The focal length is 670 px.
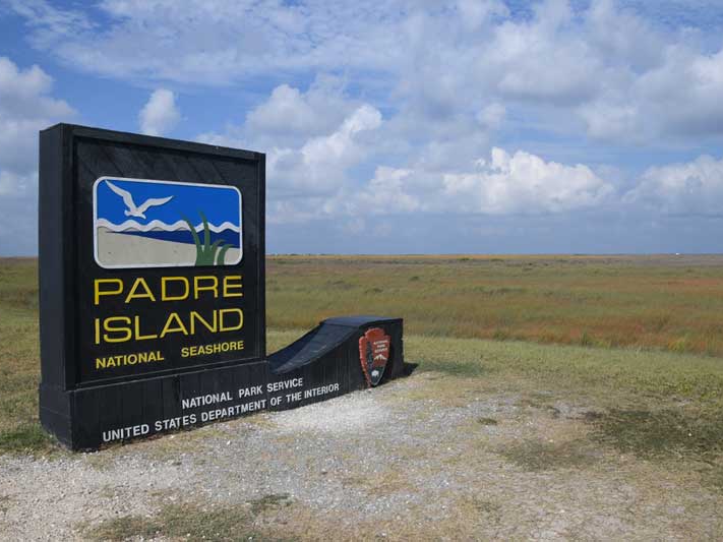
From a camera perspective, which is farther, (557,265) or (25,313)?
(557,265)

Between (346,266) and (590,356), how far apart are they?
6079 centimetres

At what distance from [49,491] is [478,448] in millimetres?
4183

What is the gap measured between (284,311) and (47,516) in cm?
1887

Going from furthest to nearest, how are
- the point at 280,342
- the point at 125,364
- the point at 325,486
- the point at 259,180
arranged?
1. the point at 280,342
2. the point at 259,180
3. the point at 125,364
4. the point at 325,486

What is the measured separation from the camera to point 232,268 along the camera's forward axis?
8457 millimetres

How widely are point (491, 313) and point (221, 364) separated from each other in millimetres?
15066

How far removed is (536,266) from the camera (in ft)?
224

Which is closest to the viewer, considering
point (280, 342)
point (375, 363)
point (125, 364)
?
point (125, 364)

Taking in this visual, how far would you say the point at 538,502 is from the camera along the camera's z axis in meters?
5.61

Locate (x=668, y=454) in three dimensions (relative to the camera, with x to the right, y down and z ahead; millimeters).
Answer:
(3275, 1952, 7071)

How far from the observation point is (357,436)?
767cm

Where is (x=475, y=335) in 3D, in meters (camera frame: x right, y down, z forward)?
(3.13, 1.76, 18.35)

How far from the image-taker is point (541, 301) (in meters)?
26.2

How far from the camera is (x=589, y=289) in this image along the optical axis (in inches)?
1281

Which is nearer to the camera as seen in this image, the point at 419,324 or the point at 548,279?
the point at 419,324

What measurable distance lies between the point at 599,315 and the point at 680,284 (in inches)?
731

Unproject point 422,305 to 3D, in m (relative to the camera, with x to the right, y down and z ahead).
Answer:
(2.28, 1.29, 24.97)

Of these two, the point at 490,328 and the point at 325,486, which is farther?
the point at 490,328

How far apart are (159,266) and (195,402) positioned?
5.44 feet

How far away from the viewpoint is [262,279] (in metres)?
8.62

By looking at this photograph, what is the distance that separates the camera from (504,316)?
21.5 m

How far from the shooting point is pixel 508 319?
2097cm
